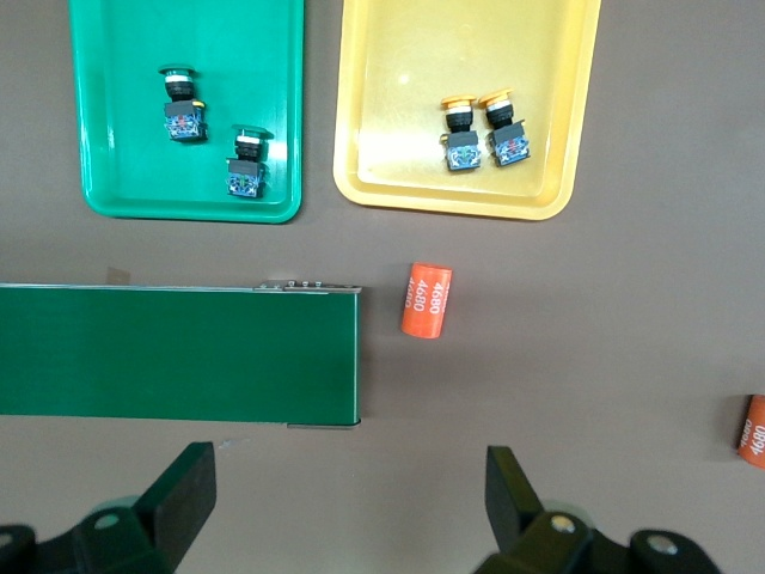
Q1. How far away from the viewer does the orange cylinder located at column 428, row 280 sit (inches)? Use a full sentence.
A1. Measured from the camera, the orange cylinder located at column 428, row 280 is 20.5 inches away.

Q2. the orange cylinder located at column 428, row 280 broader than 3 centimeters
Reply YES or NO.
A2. YES.

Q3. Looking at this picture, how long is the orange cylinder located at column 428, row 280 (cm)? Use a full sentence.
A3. Physically, the orange cylinder located at column 428, row 280 is about 8.4 centimeters in length.

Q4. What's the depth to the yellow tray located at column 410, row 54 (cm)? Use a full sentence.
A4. The camera sees the yellow tray located at column 410, row 54 at a depth of 51.3 centimeters.

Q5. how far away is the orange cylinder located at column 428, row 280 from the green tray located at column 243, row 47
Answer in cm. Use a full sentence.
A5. A straight line from the green tray located at column 243, row 47 to the orange cylinder located at column 428, row 280 would be 33.5 centimeters long.

